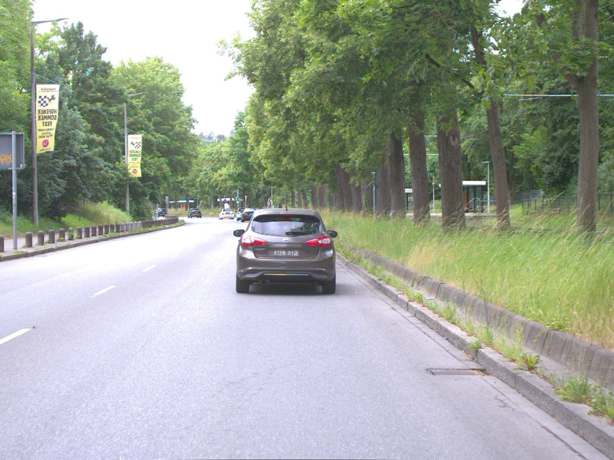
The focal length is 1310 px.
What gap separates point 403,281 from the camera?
23.7 metres

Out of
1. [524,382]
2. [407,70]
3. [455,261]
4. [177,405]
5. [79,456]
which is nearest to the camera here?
[79,456]

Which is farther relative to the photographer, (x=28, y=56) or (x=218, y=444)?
(x=28, y=56)

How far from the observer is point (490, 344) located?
43.1 feet

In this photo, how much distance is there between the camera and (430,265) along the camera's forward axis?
79.6 feet

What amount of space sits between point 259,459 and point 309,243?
14.3 meters

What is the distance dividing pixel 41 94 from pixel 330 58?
37227 millimetres

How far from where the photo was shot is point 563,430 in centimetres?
913

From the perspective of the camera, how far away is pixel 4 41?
2718 inches

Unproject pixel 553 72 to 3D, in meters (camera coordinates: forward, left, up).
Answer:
(19.32, -3.61, 2.29)

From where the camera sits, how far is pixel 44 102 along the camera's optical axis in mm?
72959

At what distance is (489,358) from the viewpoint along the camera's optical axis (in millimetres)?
13058

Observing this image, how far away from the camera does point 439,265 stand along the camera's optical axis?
23976 mm

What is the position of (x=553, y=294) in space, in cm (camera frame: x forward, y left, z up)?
(1486, -278, -72)

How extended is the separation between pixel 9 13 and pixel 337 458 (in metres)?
63.2

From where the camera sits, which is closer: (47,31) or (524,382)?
(524,382)

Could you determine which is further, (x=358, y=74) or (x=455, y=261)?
(x=358, y=74)

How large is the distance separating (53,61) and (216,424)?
69947mm

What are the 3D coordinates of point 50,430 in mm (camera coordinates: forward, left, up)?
(8887, 1740, -1352)

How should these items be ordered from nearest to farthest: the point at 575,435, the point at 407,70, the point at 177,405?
1. the point at 575,435
2. the point at 177,405
3. the point at 407,70

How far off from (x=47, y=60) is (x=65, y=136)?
971cm

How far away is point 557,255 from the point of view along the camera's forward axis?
660 inches

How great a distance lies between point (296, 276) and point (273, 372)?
32.5 ft
